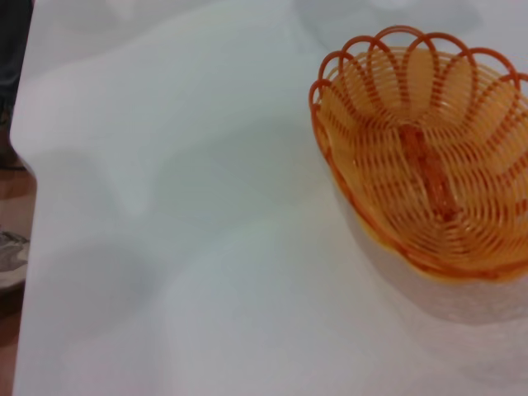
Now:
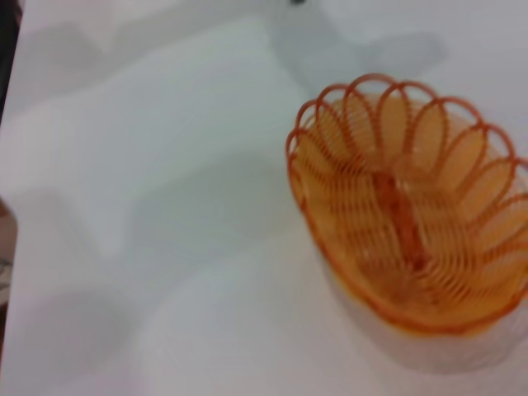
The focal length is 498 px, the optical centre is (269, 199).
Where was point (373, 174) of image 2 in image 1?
[399, 128]
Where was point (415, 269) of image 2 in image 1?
[444, 220]
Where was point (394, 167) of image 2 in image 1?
[421, 121]
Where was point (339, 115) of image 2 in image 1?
[363, 69]
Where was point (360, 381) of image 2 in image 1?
[388, 332]
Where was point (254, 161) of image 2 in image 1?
[275, 120]
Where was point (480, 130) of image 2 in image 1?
[511, 81]
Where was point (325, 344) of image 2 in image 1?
[352, 296]
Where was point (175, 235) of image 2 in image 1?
[196, 192]
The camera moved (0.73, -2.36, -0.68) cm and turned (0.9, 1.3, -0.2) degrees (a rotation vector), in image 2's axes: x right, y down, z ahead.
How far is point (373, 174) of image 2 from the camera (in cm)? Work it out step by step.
Match in image 1: (399, 128)
Lens distortion: small
Without the rotation = (399, 128) rotated by (-0.9, -1.3, 0.2) degrees = (387, 137)
Shift in y = 137 − 174 = -37 px
Pixels from centre = 137 − 199 = -62 px
Depth = (focal length × move down − pixels from centre × move ahead) / shift = (498 × (-2.36) − (-62) × (-0.68)) / (-37) = (-1175.28 − 42.16) / (-37) = -1217.44 / (-37) = 32.9 cm
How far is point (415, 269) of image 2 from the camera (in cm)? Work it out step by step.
Match in image 1: (444, 220)
Lens distortion: small
Without the rotation = (444, 220) rotated by (-0.9, -1.3, 0.2) degrees = (431, 228)
Shift in y = 228 − 269 = -41 px
Pixels from centre = 228 − 199 = 29 px
Depth = (focal length × move down − pixels from centre × move ahead) / shift = (498 × (-2.36) − 29 × (-0.68)) / (-41) = (-1175.28 − (-19.72)) / (-41) = -1155.56 / (-41) = 28.2 cm
